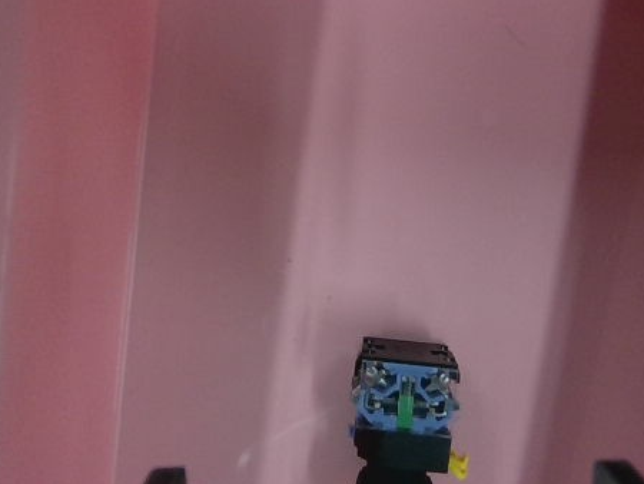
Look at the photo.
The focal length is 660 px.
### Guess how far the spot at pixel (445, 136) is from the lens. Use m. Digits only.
0.237

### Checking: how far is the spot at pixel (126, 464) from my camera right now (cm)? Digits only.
26.1

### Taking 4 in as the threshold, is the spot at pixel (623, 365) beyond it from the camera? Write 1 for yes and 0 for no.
1

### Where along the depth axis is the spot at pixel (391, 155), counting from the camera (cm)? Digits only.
23.9

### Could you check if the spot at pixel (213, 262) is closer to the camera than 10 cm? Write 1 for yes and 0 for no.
0

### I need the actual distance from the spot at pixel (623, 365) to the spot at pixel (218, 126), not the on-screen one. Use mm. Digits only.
174

